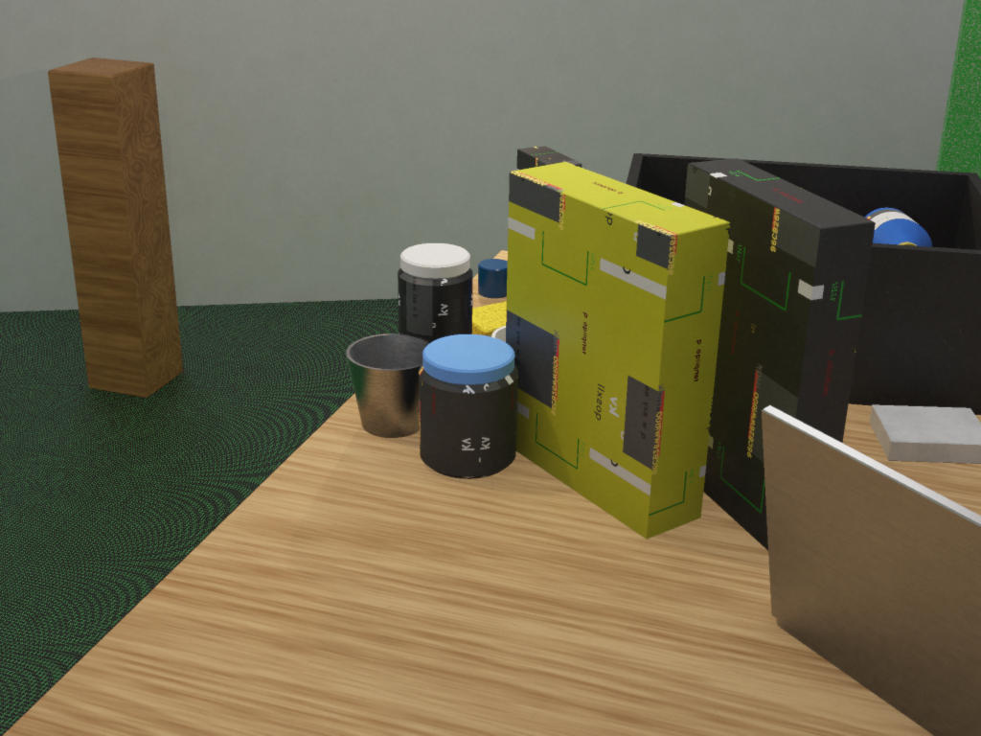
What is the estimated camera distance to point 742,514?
3.478ft

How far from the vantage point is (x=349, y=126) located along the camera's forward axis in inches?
147.37

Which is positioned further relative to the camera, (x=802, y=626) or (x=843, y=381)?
(x=843, y=381)

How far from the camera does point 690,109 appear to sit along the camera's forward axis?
12.672 ft

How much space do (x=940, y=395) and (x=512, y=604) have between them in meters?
0.557

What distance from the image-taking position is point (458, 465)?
1122 millimetres

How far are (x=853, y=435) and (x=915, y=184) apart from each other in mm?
400

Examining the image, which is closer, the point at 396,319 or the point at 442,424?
the point at 442,424

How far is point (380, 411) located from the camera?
1.187m

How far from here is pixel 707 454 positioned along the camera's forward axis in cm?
110.1

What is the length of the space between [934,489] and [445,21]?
281.2 cm

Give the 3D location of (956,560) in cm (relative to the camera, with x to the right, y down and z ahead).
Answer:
(27.6, 11.4, 74.1)

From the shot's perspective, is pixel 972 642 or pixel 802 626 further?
pixel 802 626

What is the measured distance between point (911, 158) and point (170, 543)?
8.732 feet

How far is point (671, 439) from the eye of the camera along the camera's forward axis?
1.017 metres

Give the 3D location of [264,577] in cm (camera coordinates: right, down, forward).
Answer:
(-17.8, 16.5, 98.7)

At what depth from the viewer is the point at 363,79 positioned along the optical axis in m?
3.691
